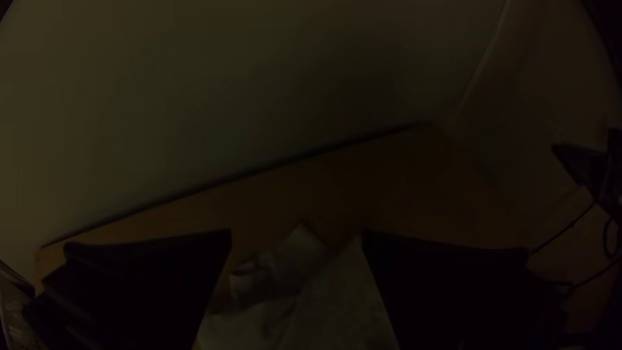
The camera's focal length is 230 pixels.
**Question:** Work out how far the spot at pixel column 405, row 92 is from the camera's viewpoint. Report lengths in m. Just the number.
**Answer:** 0.503

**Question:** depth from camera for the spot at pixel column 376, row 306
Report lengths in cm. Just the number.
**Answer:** 28.6

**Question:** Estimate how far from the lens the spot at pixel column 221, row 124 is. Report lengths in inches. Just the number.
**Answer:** 13.7

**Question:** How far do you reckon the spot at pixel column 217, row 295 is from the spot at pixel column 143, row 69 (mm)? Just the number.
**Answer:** 337

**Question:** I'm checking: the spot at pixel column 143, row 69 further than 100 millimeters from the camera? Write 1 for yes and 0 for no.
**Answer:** 1

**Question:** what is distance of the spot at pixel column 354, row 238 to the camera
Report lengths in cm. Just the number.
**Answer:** 36.8

